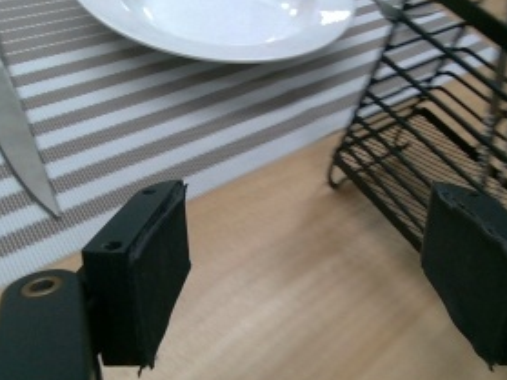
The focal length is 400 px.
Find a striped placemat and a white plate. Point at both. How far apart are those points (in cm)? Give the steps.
Striped placemat: at (146, 117), depth ≈ 24.9 cm
White plate: at (218, 28), depth ≈ 30.5 cm
Gap across the image ≈ 9.1 cm
Depth gap = 30.5 − 24.9 = 5.6 cm
Distance = √(gap across the image² + depth gap²) = √(9.1² + 5.6²) = 10.7 cm
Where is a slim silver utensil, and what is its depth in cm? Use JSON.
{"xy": [4, 117], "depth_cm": 22.8}
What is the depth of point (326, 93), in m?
0.29
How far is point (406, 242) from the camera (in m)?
0.23
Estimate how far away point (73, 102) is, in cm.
24.6
